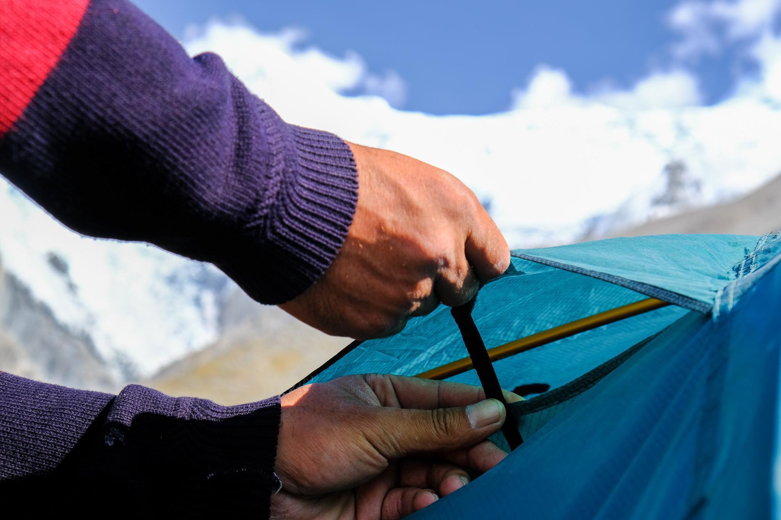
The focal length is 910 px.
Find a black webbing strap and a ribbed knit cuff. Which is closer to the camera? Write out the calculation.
Black webbing strap: pixel (485, 368), depth ≈ 51.5 cm
Ribbed knit cuff: pixel (301, 215), depth ≈ 41.9 cm
Comparison: 41.9 < 51.5
Closer: ribbed knit cuff
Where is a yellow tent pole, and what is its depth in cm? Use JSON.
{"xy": [549, 338], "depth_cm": 54.6}
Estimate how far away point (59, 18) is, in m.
0.390
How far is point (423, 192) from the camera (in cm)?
43.9
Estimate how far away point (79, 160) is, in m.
0.396
